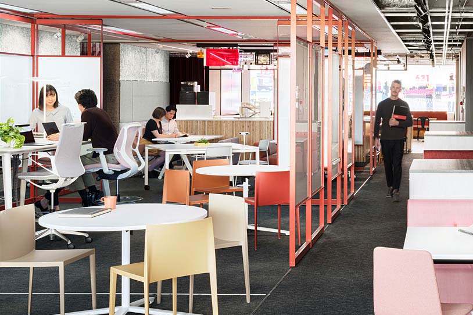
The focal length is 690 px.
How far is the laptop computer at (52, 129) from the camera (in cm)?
914.8
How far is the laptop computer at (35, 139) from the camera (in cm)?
827.3
